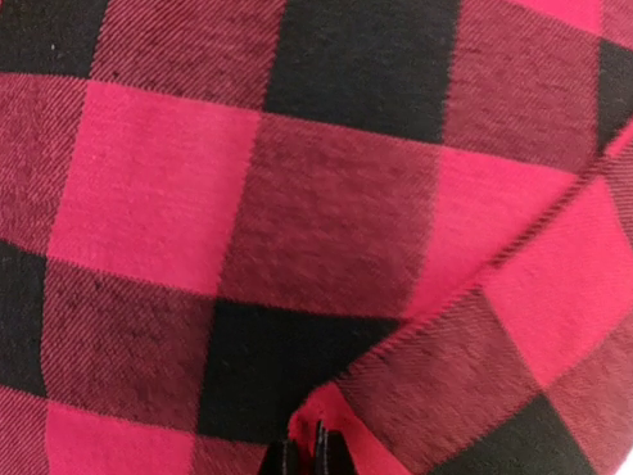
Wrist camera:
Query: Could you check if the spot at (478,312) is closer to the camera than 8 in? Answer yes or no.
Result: yes
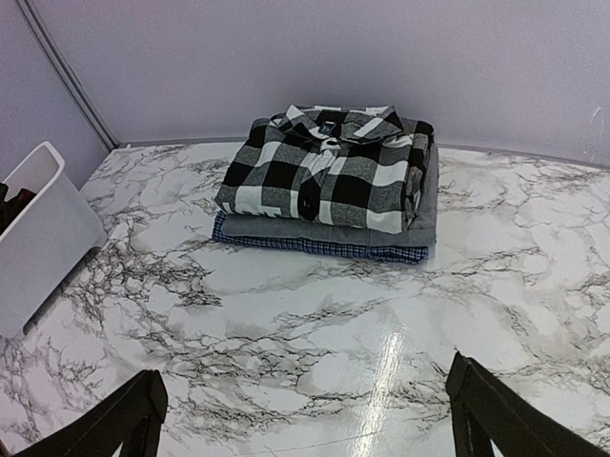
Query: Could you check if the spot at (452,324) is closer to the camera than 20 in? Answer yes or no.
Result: yes
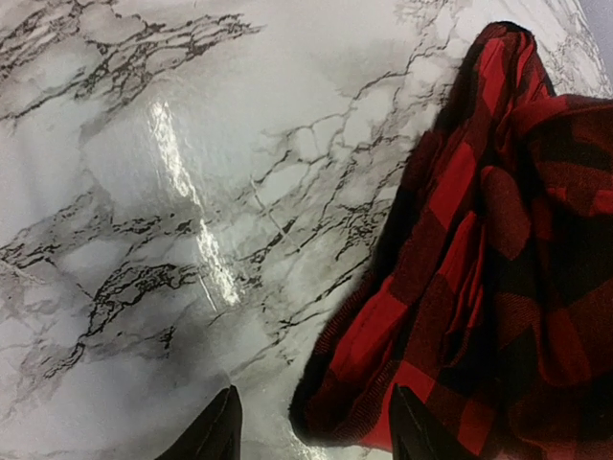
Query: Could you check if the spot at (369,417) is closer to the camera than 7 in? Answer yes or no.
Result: yes
